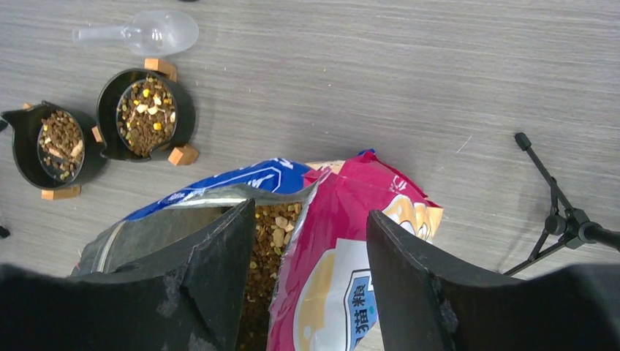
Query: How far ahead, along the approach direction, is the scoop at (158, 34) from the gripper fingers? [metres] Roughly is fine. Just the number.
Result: 0.36
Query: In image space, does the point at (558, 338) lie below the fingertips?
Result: yes
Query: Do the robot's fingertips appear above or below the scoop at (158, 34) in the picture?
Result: below
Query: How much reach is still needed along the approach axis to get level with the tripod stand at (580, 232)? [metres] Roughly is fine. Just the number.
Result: 0.08
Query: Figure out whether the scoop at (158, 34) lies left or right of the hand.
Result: left
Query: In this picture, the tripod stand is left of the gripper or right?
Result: right
